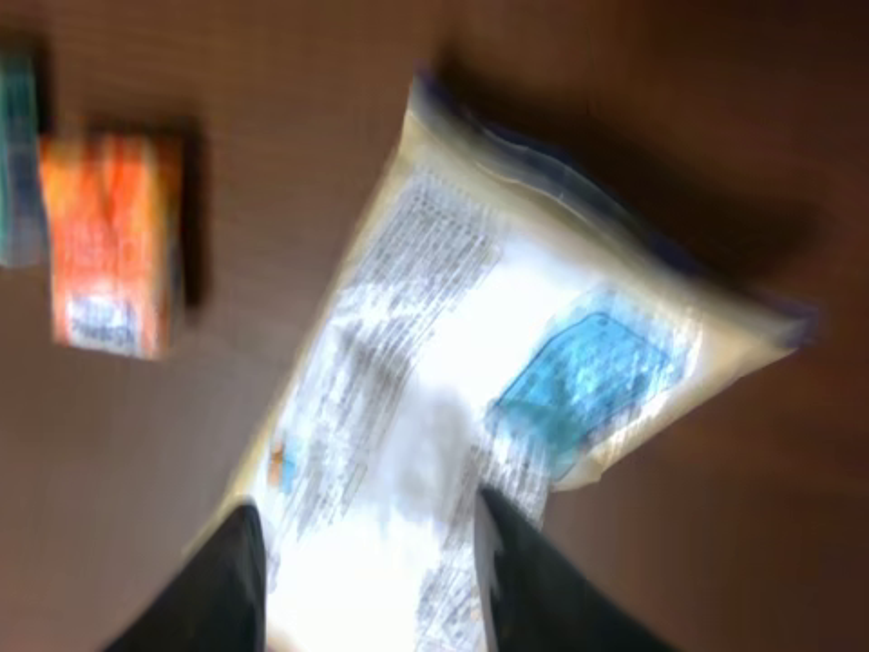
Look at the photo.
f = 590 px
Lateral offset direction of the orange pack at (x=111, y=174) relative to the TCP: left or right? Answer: left
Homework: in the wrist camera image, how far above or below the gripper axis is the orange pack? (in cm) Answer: up by 3.2
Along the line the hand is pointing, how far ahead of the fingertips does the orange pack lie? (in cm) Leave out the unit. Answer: 14.2
